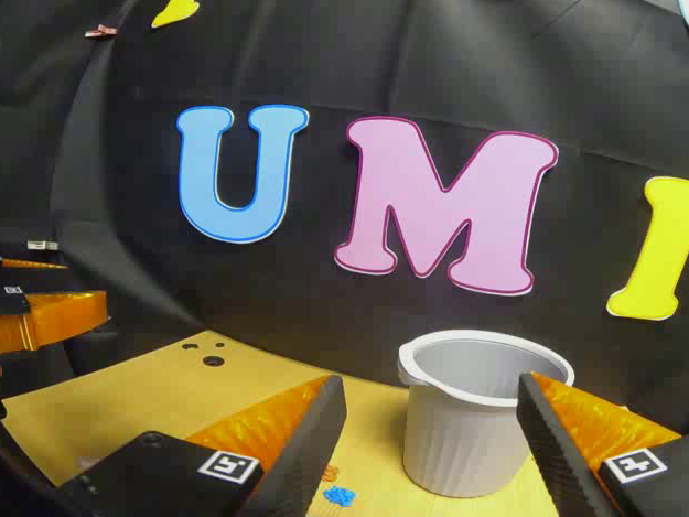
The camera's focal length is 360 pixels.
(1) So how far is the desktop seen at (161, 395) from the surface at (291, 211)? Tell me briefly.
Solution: The distance is about 0.507 m.
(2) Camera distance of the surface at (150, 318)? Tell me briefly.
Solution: It's roughly 0.874 m from the lens.
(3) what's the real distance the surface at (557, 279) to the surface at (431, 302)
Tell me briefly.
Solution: 0.233 m
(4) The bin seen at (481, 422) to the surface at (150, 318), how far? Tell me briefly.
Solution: Looks like 0.883 m.
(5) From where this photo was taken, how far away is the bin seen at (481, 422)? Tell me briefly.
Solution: Approximately 0.327 m.
